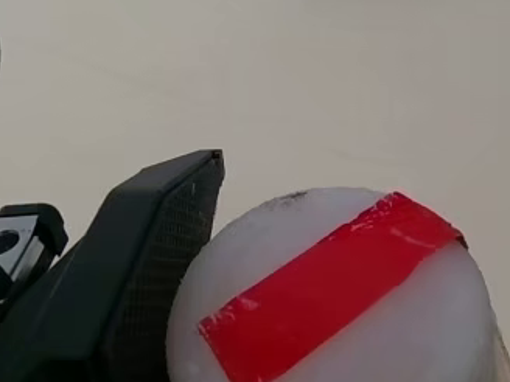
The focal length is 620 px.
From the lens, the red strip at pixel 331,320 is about 70 millimeters away.
